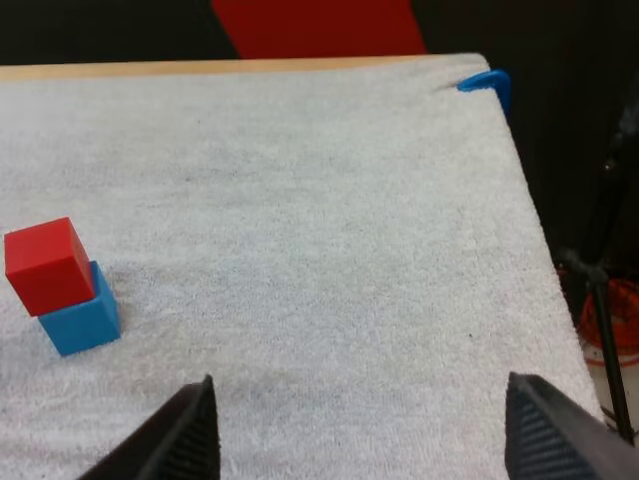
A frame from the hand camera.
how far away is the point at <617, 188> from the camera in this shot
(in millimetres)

roughly 879 millimetres

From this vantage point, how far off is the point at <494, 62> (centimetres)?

roughly 101.2 centimetres

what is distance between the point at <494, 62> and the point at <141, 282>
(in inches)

roughly 30.5 inches

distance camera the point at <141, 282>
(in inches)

roughly 17.7 inches

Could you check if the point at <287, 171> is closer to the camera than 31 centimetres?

no

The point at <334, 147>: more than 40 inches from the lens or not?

no

